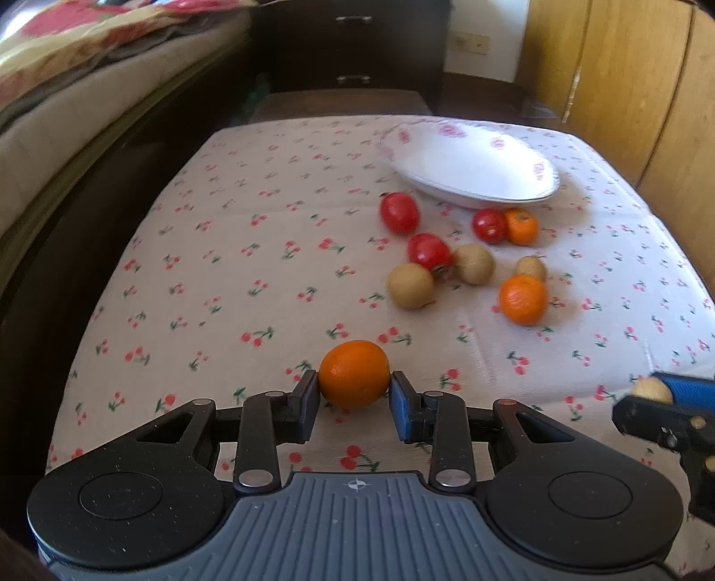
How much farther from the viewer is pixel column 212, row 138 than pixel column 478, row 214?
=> 14.9 cm
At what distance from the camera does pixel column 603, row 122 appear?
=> 68.7 cm
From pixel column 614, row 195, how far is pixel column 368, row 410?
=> 40.2 cm
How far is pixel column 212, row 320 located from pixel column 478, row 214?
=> 20.8 cm
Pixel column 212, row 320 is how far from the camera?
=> 19.8 cm
